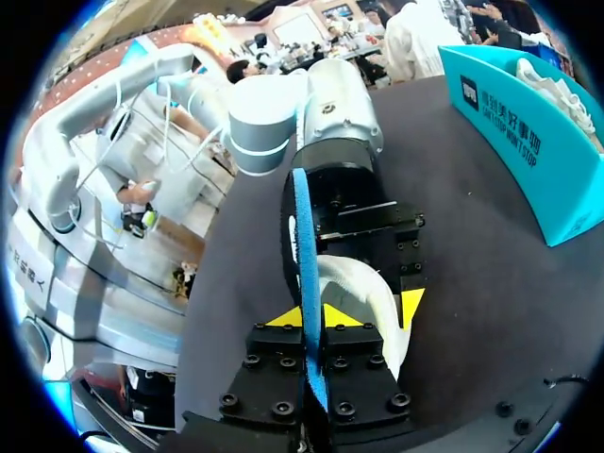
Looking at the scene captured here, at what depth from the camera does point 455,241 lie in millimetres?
183

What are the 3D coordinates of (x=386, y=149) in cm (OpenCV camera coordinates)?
(12.6, -14.6, 31.5)

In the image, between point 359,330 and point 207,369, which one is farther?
point 207,369

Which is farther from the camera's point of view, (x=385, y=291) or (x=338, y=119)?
(x=338, y=119)

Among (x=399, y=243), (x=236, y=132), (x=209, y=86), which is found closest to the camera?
(x=399, y=243)

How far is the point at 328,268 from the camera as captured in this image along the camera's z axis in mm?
119

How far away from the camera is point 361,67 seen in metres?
1.613

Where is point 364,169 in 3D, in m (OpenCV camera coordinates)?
(0.035, -0.044, 0.132)

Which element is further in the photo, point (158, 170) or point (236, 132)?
point (158, 170)

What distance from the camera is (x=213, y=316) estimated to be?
311 mm

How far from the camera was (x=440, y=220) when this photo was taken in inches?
8.09

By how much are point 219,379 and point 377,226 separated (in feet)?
1.084

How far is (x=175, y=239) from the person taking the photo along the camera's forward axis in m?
1.606

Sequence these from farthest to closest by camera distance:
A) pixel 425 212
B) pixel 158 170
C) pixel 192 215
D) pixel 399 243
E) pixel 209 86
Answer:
pixel 192 215 > pixel 158 170 > pixel 209 86 > pixel 425 212 > pixel 399 243

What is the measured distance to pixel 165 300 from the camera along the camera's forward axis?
591 millimetres

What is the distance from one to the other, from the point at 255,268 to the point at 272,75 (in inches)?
12.19

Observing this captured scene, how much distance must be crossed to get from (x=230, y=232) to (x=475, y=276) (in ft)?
1.482

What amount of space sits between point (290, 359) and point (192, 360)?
37.6 centimetres

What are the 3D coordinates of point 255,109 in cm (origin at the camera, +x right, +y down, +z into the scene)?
(-8.0, -16.4, 22.0)

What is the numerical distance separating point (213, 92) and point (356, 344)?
1.416ft

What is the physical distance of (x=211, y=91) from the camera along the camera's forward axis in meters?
0.276

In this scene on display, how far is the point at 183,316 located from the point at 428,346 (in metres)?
0.828

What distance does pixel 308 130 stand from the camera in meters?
0.214
